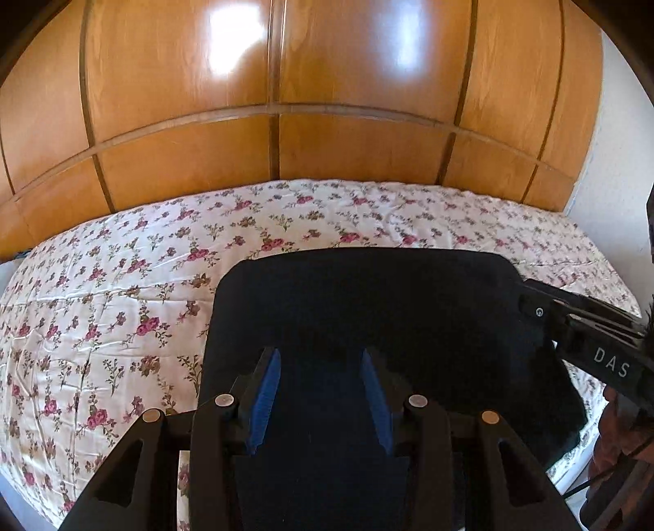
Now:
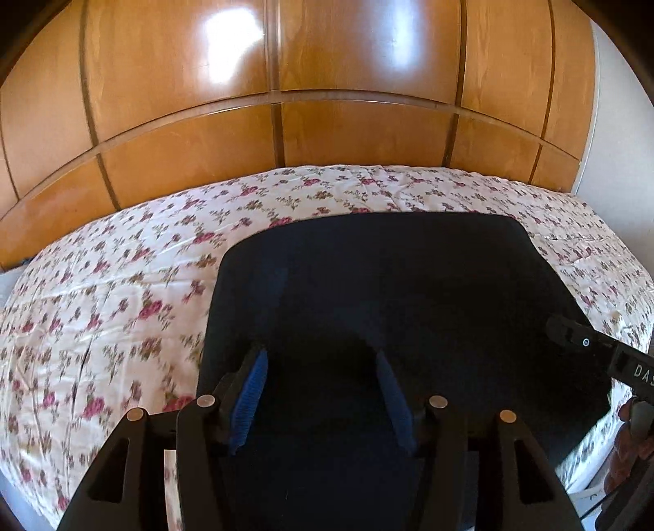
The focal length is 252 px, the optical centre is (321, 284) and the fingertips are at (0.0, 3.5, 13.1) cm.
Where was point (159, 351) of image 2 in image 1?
[158, 369]
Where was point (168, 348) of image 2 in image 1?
[166, 366]
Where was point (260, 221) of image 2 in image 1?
[253, 241]
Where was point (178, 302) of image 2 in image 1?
[174, 321]
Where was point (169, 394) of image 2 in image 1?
[170, 411]
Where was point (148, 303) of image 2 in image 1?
[145, 319]
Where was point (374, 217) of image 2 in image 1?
[364, 253]
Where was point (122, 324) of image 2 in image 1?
[121, 337]
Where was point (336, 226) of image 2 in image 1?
[327, 259]
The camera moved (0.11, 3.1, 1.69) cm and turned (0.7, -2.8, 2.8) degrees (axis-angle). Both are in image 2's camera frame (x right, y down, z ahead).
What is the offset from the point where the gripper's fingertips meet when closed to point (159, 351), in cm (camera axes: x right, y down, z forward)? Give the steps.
Match in image 1: (158, 369)
Lens distortion: too large to triangulate
Depth ≈ 18.1 cm
Right of the camera ≈ -14.1 cm
Down from the camera ≈ 5.9 cm
From the fingertips = (right, down, depth) - fingertips = (-14.1, 5.9, 18.1) - (0.0, 3.5, 13.1) = (-14.1, 2.4, 5.0) cm
Is that point where the fingertips would close? no
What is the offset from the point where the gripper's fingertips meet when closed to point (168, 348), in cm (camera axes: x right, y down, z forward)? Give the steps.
Match in image 1: (166, 366)
Lens distortion: too large to triangulate
Depth ≈ 18.4 cm
Right of the camera ≈ -13.3 cm
Down from the camera ≈ 5.6 cm
From the fingertips = (right, down, depth) - fingertips = (-13.3, 5.6, 18.4) - (0.0, 3.5, 13.1) = (-13.3, 2.1, 5.3) cm
Is that point where the fingertips would close? no
